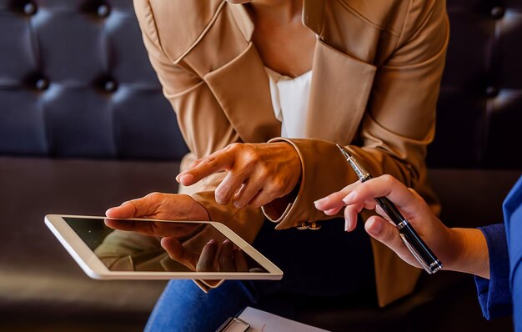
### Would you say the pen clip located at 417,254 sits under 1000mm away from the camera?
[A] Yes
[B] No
A

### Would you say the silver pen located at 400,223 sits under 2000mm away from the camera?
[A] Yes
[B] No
A

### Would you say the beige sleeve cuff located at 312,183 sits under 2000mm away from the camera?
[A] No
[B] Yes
B

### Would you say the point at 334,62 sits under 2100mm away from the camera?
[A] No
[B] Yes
B

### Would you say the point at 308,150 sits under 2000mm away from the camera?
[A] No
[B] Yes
B

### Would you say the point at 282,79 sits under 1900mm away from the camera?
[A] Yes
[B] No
A

